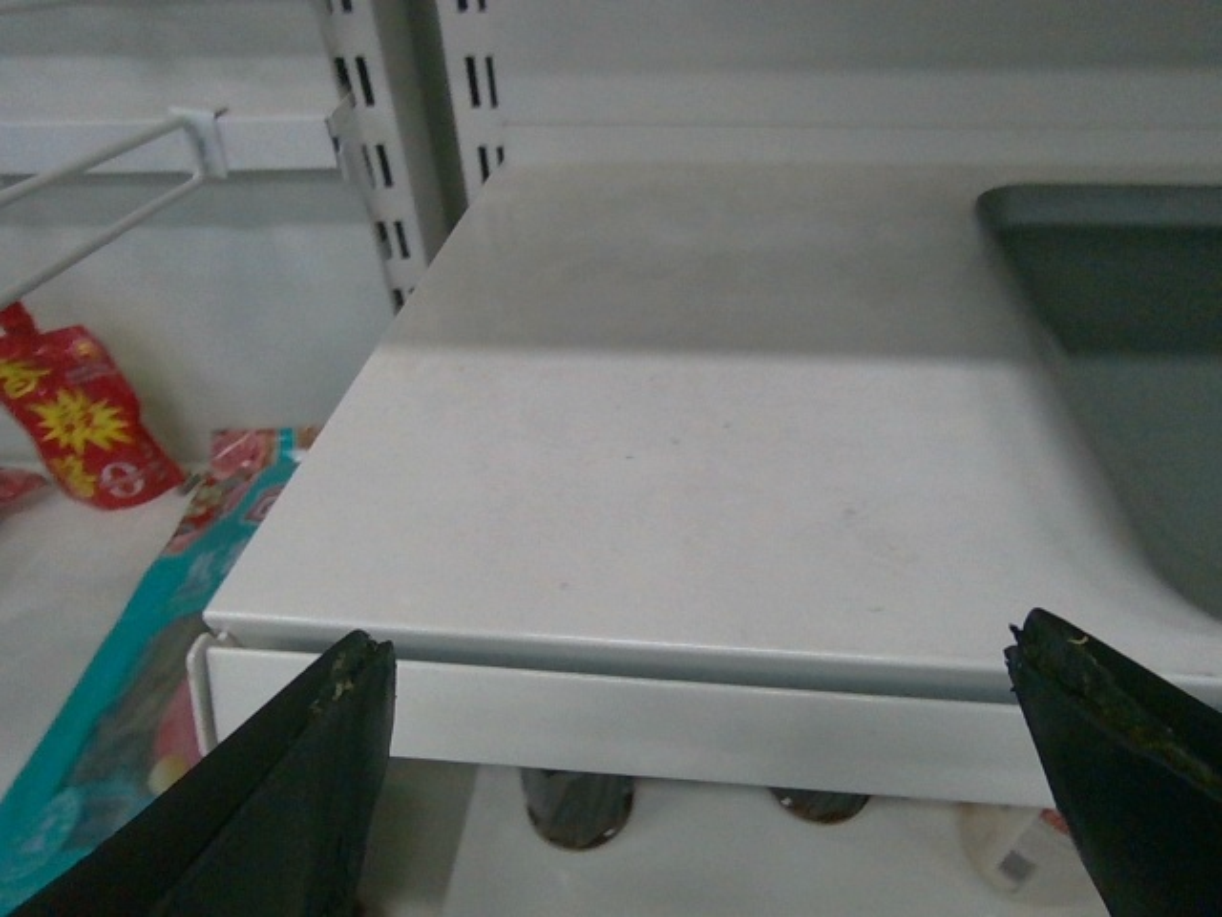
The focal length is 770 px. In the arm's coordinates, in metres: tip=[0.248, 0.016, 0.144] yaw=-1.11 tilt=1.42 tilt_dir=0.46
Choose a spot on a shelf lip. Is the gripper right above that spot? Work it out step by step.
Shelf lip: pixel (631, 717)
Going straight down, the gripper lands at: (684, 905)
Error right in the image ≈ -0.010 m
Error up in the image ≈ 0.050 m
Image right, in the arm's axes = (cos(yaw), sin(yaw)) = (cos(-1.11), sin(-1.11)) = (0.445, -0.896)
Image up, in the arm's axes = (-sin(yaw), cos(yaw)) = (0.896, 0.445)
Move = error right × image right + error up × image up = -0.010 × (0.445, -0.896) + 0.050 × (0.896, 0.445) = (0.040, 0.031) m
Target = tip + move = (0.248, 0.016) + (0.040, 0.031) = (0.288, 0.047) m
Distance to move = √(0.040² + 0.031²) = 0.051 m
Lined up (within 0.02 m)? 0.051 ≥ 0.02, so no
